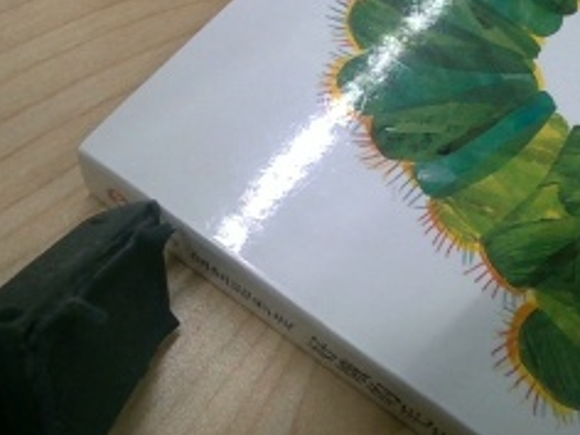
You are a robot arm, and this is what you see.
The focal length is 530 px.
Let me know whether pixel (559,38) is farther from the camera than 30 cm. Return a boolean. false
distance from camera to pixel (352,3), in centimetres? 10.6 cm
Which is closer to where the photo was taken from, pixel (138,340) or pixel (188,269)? pixel (138,340)
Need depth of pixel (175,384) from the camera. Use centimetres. 9.6 cm
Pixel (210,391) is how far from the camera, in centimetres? 9.7 cm
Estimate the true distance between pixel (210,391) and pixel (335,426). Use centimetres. 2.3 cm
